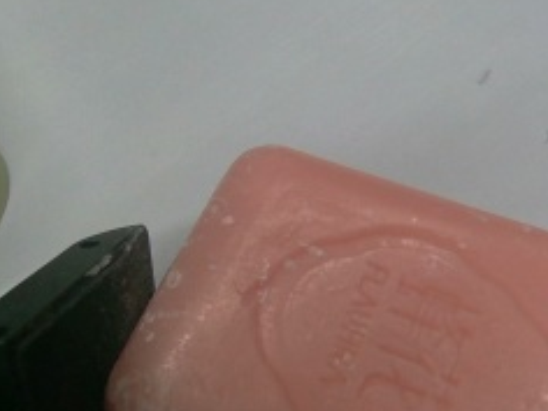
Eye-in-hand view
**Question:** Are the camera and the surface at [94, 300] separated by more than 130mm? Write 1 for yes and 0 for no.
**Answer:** 0

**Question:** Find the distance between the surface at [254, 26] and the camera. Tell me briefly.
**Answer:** The surface at [254, 26] appears at a camera distance of 140mm.

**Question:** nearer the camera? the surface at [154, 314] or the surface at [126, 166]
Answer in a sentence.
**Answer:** In the comparison between the surface at [154, 314] and the surface at [126, 166], the closer to the camera is the surface at [154, 314].

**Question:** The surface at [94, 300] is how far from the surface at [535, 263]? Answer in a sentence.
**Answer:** Going straight from the surface at [535, 263] to the surface at [94, 300] covers 63mm.

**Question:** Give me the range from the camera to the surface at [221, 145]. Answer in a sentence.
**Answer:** Along the camera's viewing axis, the surface at [221, 145] is 123mm out.

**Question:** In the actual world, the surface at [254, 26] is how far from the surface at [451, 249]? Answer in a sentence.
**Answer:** The direct distance between the surface at [254, 26] and the surface at [451, 249] works out to 93mm.

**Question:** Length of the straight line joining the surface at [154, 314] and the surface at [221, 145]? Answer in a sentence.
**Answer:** The Euclidean distance from the surface at [154, 314] to the surface at [221, 145] measures 62mm.

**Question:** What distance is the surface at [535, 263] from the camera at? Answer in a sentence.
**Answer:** As far as I can tell, the surface at [535, 263] is 68mm from the camera.

